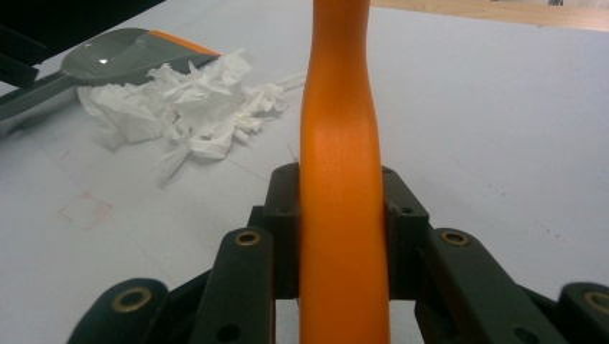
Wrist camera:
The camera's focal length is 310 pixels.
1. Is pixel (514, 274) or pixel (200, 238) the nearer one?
pixel (514, 274)
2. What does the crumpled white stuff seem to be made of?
Thin paper, like tissue
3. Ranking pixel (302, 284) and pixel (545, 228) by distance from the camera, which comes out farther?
pixel (545, 228)
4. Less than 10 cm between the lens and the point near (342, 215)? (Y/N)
Y
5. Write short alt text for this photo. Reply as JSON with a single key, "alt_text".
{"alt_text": "A black gripper holds an orange handle above a pale surface, with a grey dustpan and crumpled white paper behind it."}
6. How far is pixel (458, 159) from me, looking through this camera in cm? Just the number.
22
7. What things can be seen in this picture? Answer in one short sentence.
There is an orange handle in a black gripper, a grey dustpan with an orange edge, and some crumpled white paper on a pale surface.
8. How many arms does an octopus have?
Eight arms
